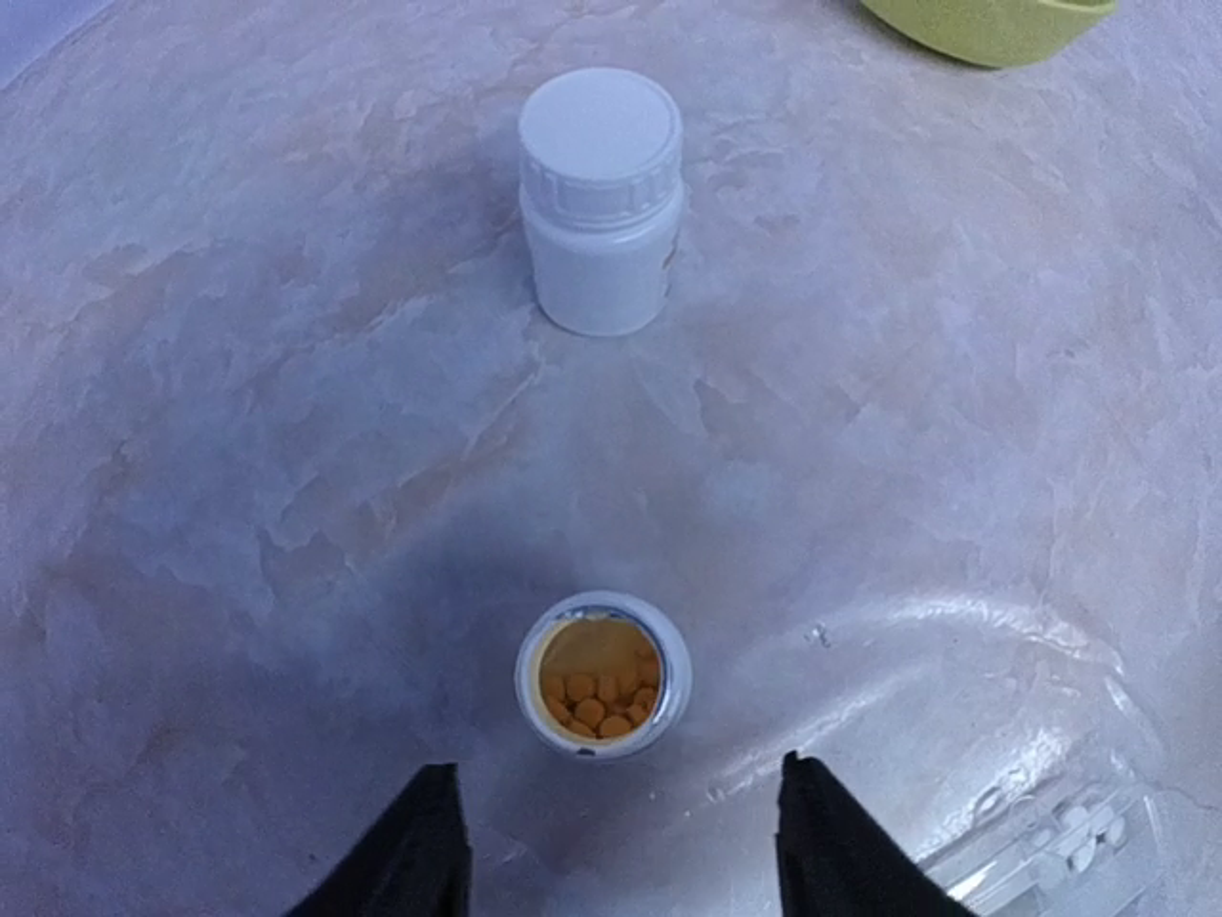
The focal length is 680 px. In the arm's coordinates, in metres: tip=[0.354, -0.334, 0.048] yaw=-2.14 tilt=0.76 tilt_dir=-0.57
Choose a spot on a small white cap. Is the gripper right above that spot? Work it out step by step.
Small white cap: pixel (600, 128)
Where the gripper would land: (619, 759)
Gap right in the picture ≈ -0.001 m
Gap up in the picture ≈ 0.106 m
Picture right, in the arm's axes = (cos(yaw), sin(yaw)) = (cos(-2.14), sin(-2.14)) = (-0.539, -0.842)
Picture up, in the arm's axes = (-sin(yaw), cos(yaw)) = (0.842, -0.539)
Move = gap right * picture right + gap up * picture up = -0.001 * (-0.539, -0.842) + 0.106 * (0.842, -0.539) = (0.090, -0.056) m
New position = tip + move = (0.354, -0.334) + (0.090, -0.056) = (0.444, -0.390) m
Distance to move = sqrt(0.090^2 + (-0.056)^2) = 0.106 m
Lined up (within 0.02 m)? 0.106 >= 0.02, so no
